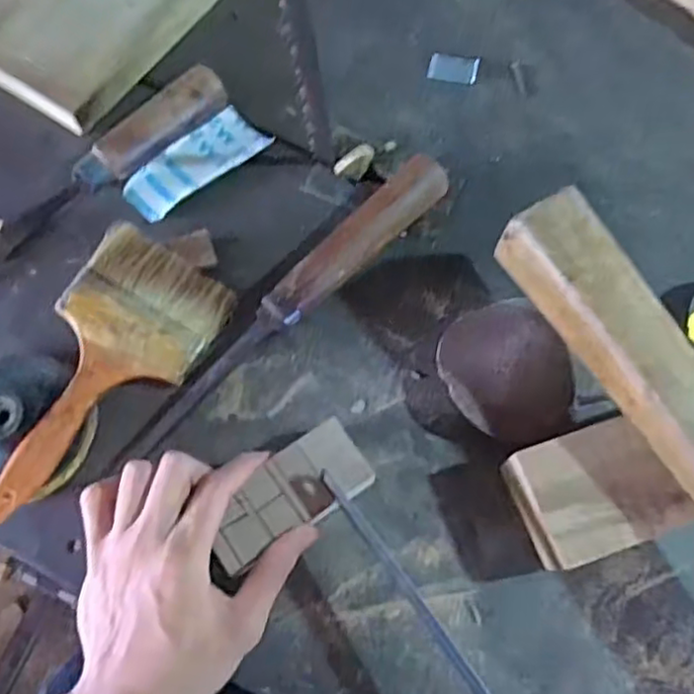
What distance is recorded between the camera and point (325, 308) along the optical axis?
1.443 feet

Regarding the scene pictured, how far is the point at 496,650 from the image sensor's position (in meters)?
0.372

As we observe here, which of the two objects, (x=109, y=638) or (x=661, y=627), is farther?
(x=661, y=627)

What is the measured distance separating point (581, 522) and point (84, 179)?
0.384 metres

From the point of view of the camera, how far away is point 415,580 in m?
0.382

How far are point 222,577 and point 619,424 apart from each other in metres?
0.234

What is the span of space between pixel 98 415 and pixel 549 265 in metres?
0.279

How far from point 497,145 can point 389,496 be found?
0.864 ft

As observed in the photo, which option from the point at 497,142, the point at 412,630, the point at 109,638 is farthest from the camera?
the point at 497,142

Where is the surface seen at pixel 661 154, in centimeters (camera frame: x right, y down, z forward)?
(22.9, -14.0, 48.5)

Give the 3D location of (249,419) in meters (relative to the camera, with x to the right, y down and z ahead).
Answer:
(-0.060, 0.045, 0.414)

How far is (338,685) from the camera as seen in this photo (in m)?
0.366

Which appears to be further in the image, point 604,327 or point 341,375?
point 341,375

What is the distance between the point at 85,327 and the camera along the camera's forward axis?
402 mm

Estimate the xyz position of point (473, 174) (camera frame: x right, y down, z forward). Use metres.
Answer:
(0.090, -0.123, 0.475)

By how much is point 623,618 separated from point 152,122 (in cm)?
42.9

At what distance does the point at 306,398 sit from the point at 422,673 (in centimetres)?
17.0

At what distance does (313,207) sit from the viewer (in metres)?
0.469

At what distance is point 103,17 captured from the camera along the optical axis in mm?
494

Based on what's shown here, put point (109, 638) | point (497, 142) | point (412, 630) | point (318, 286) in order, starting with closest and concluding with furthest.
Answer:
1. point (109, 638)
2. point (412, 630)
3. point (318, 286)
4. point (497, 142)

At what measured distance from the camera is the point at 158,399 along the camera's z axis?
41.8 cm

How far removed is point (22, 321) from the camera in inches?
17.25

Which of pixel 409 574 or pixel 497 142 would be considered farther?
pixel 497 142
